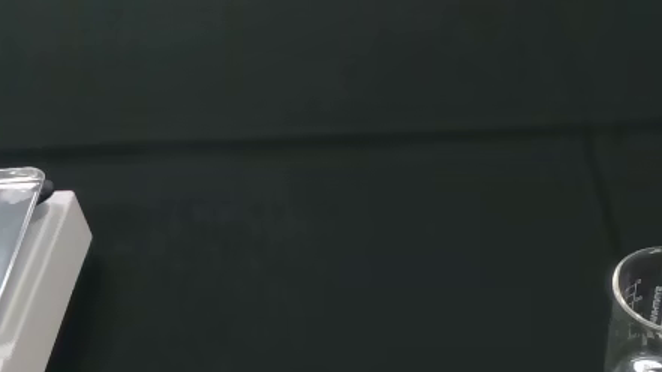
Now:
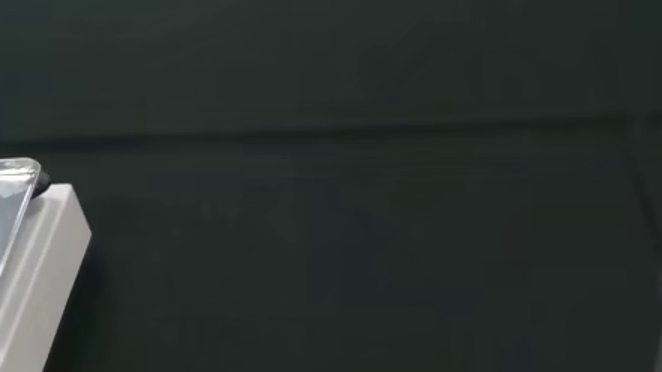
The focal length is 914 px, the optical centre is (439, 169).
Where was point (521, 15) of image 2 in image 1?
[498, 28]
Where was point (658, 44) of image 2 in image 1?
[626, 55]
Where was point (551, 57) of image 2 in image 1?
[525, 68]
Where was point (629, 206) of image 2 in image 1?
[591, 209]
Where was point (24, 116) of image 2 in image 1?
[30, 126]
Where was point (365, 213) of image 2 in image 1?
[346, 217]
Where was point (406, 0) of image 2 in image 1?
[390, 13]
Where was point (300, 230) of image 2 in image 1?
[286, 232]
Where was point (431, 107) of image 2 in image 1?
[411, 116]
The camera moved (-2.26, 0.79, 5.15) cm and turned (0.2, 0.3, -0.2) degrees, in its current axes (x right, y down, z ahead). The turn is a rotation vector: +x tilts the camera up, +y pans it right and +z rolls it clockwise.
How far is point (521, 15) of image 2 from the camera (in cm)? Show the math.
Match in image 1: (498, 28)
Lens distortion: small
With the camera's turn undone = (498, 28) rotated by (-0.2, -0.3, 0.2) degrees = (494, 32)
Shift in x = 494 - 521 = -27 px
Pixels from centre = 494 - 439 = 55 px
Depth = (focal length · move right - pixels from centre · move ahead) / shift = (914 · (-2.26) - 55 · 5.15) / (-27) = (-2065.64 - 283.25) / (-27) = -2348.89 / (-27) = 87.0 cm
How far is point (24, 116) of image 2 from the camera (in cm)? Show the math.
Match in image 1: (30, 126)
Lens distortion: small
With the camera's turn undone = (30, 126) rotated by (-0.2, -0.3, 0.2) degrees = (24, 128)
Shift in y = 128 - 116 = 12 px
Pixels from centre = 128 - 169 = -41 px
Depth = (focal length · move down - pixels from centre · move ahead) / shift = (914 · 0.79 - (-41) · 5.15) / 12 = (722.06 - (-211.15)) / 12 = 933.21 / 12 = 77.8 cm
